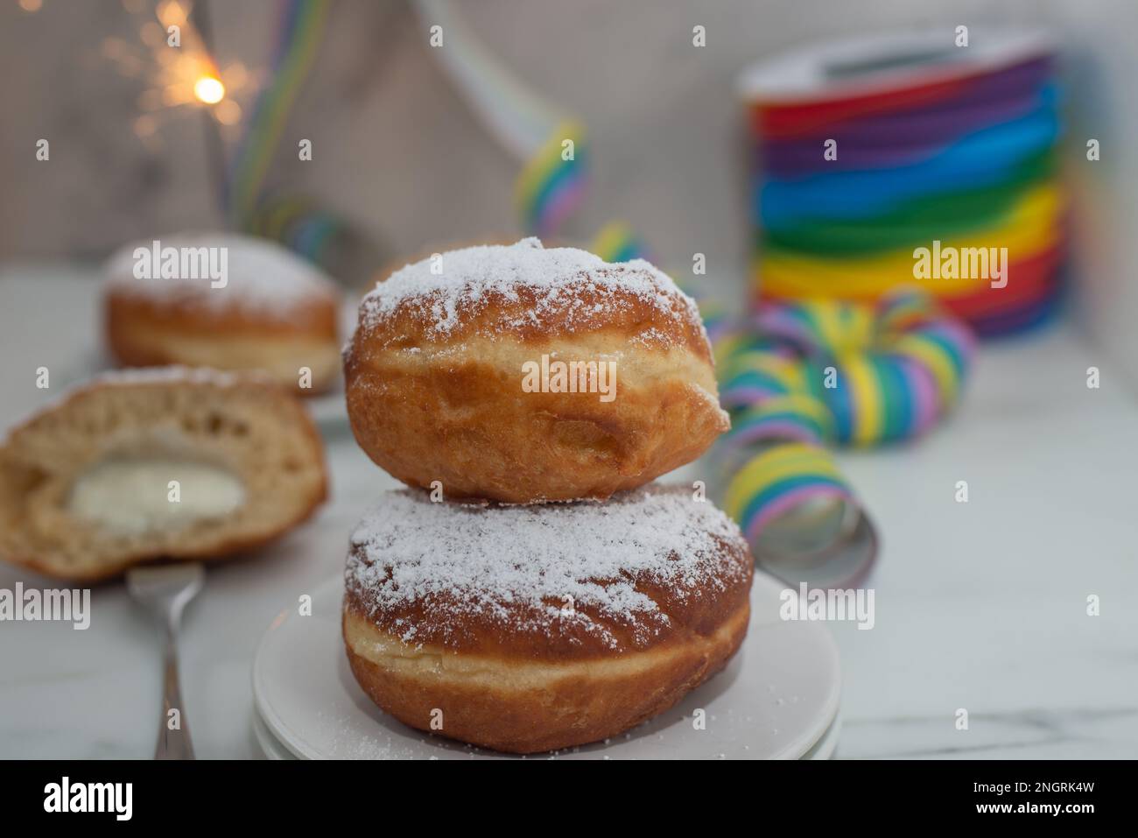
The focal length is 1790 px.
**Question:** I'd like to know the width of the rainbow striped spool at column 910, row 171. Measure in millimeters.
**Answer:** 102 millimeters

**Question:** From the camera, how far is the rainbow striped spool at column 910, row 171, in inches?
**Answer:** 27.4 inches

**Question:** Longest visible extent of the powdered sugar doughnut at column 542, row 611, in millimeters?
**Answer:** 82 millimeters

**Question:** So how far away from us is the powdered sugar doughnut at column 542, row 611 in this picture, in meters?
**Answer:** 0.356 meters

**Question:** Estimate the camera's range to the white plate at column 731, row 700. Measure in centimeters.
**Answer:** 37.2 centimeters

